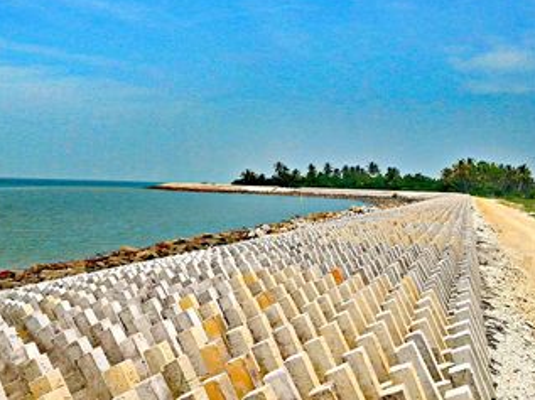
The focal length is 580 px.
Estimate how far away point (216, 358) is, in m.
2.875
